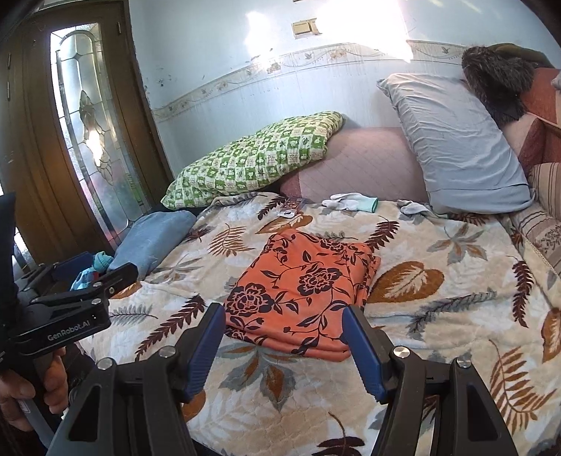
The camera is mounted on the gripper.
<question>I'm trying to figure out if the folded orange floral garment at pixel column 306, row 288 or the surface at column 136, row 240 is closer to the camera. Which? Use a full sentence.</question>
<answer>Of the folded orange floral garment at pixel column 306, row 288 and the surface at column 136, row 240, the one in front from the camera's view is the folded orange floral garment at pixel column 306, row 288.</answer>
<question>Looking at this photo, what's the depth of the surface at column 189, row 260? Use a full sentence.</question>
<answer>The distance from the camera to the surface at column 189, row 260 is 61.3 cm.</answer>
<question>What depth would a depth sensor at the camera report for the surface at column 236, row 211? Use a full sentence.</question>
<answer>Along the camera's viewing axis, the surface at column 236, row 211 is 80.0 cm out.</answer>
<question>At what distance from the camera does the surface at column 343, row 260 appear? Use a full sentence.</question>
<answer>The surface at column 343, row 260 appears at a camera distance of 39.3 cm.</answer>
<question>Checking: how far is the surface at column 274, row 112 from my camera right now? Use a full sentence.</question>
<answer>The picture puts the surface at column 274, row 112 at a depth of 99.4 cm.</answer>
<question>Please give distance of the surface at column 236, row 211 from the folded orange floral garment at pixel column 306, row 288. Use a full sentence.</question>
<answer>A straight line from the surface at column 236, row 211 to the folded orange floral garment at pixel column 306, row 288 would be 50.6 cm long.</answer>
